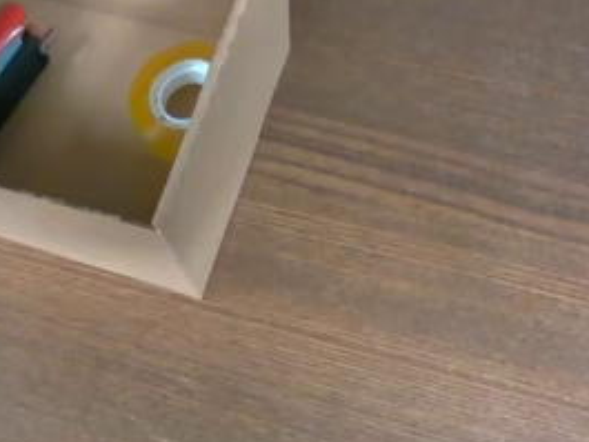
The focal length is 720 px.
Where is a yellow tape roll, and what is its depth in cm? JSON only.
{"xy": [174, 69], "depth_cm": 34.4}
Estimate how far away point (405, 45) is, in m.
0.349
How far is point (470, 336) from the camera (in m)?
0.315
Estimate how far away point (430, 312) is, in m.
0.320
